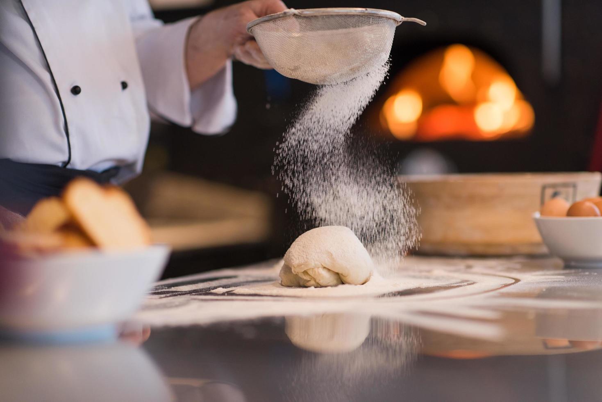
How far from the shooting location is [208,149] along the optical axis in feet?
12.4

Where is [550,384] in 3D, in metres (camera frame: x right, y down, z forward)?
(0.18, 0.13, 0.43)

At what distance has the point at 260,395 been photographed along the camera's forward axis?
0.41 meters

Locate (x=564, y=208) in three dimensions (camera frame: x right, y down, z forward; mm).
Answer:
(483, 14, 1095)

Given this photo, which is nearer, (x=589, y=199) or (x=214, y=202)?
(x=589, y=199)

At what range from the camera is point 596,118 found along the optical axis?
3.12 meters

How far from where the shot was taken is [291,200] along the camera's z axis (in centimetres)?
104

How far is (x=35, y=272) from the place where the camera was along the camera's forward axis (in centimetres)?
44

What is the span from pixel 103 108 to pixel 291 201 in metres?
0.44

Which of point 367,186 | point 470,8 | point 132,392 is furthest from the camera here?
point 470,8

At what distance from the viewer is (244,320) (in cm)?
62

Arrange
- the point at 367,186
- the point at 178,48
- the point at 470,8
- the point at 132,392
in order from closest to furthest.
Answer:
the point at 132,392 → the point at 367,186 → the point at 178,48 → the point at 470,8

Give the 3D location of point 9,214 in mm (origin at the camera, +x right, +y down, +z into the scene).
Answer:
(-448, 21, 917)

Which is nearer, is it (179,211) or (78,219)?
(78,219)

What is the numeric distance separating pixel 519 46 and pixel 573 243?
96.3 inches

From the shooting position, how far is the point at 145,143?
4.16ft

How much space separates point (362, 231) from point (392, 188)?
0.10m

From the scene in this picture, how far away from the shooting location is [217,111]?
140 centimetres

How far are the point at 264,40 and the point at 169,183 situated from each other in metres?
2.80

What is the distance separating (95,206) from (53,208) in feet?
0.10

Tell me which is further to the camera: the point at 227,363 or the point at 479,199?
the point at 479,199

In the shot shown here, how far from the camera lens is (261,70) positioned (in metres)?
3.70

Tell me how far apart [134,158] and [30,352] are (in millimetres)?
813
